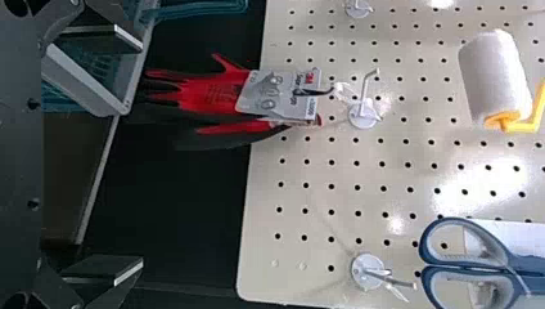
Give the depth of the gloves at <212, 102> relative to the camera. Give it in centimetres.

31.7 cm

When you look at this photo, can you tell me which of the two, the surface at <157, 58> or the surface at <205, 255>, is positioned farther away from the camera that took it?

the surface at <157, 58>

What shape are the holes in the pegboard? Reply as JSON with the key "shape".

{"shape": "round"}

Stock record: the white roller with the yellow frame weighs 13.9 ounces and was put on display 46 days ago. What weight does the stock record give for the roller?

13.9 ounces

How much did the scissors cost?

Can't tell from the photo.

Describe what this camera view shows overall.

A pale pegboard with rows of small holes holds several items on hooks, including red and black gloves on a card, scissors with blue-grey handles, and a white roller with a yellow frame. Some of the hooks are empty or only partly in view. Dark gripper parts show along the left side, against a dark background.

